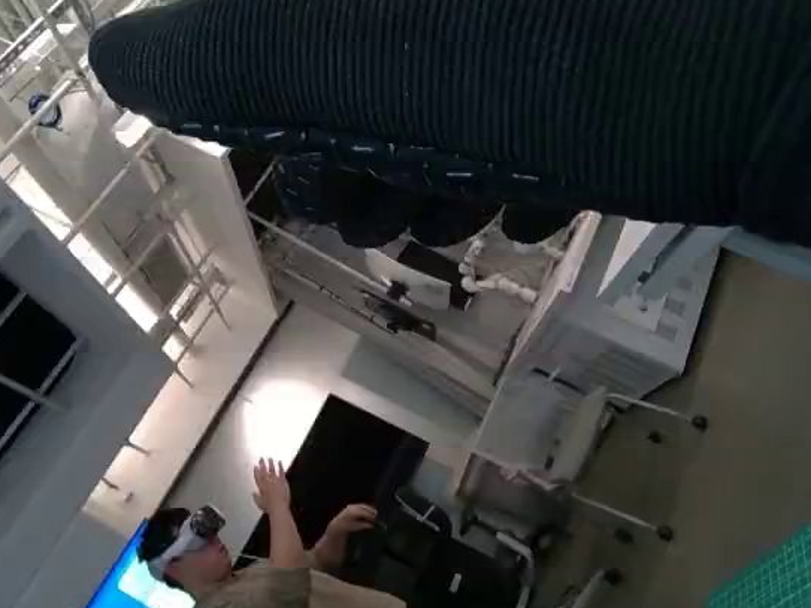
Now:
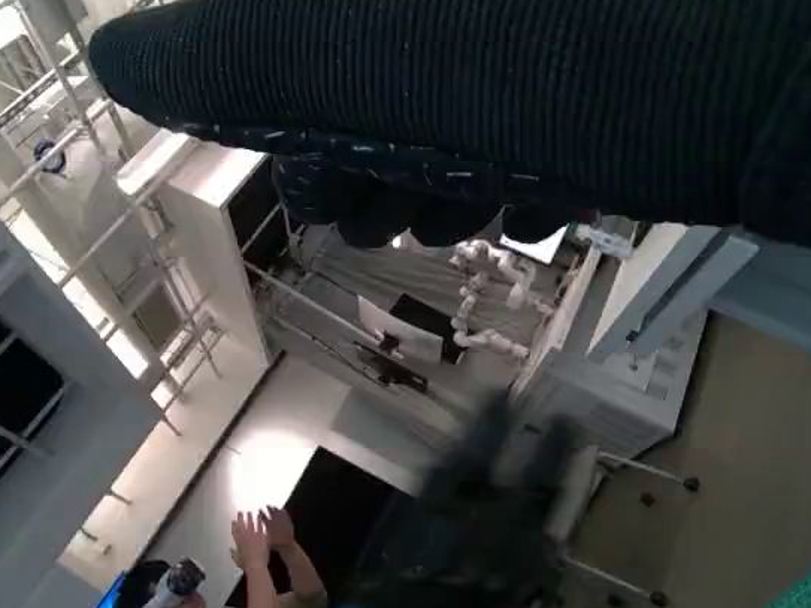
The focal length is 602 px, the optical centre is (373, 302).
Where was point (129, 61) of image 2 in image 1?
on the gripper
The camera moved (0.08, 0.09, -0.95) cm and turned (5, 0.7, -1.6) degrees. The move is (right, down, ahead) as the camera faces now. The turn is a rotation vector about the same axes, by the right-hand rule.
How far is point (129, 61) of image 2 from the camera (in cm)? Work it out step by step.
Same point in image 1: it moves with the camera, so can't triangulate
Estimated depth ≈ 9.1 cm
